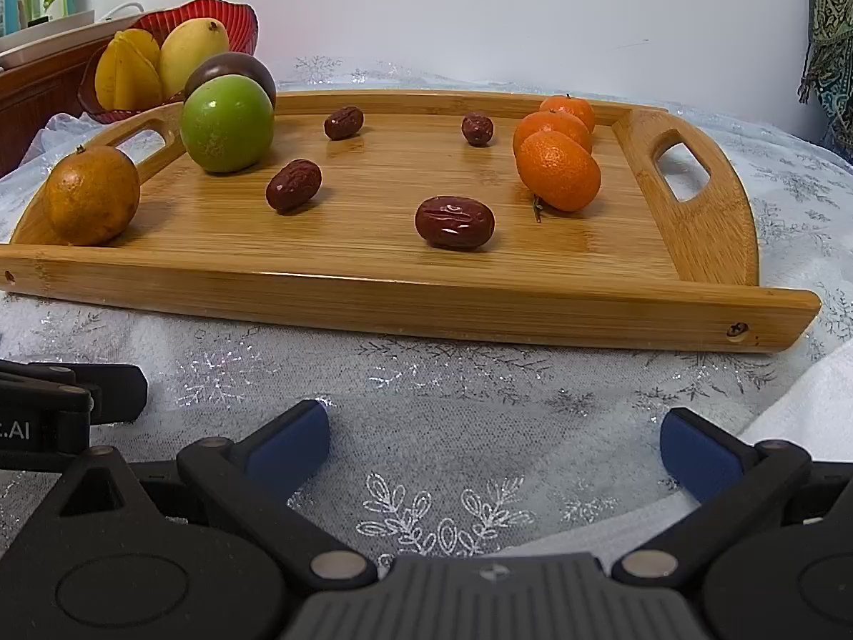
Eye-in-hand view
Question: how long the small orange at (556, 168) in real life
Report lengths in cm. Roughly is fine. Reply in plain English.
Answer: The physical length of the small orange at (556, 168) comes to roughly 4 cm.

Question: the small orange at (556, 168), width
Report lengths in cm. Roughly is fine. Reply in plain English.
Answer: A gripper closing on the small orange at (556, 168) needs an opening of about 3 cm.

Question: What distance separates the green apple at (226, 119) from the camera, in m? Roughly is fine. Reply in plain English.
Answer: In camera coordinates, the green apple at (226, 119) has a depth of 0.26 m.

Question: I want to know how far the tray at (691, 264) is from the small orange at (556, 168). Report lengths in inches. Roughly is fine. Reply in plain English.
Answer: Measured point to point, the tray at (691, 264) and the small orange at (556, 168) are 3 in apart.

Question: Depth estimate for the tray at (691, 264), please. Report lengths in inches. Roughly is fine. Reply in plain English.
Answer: The tray at (691, 264) appears at a camera distance of 8 in.

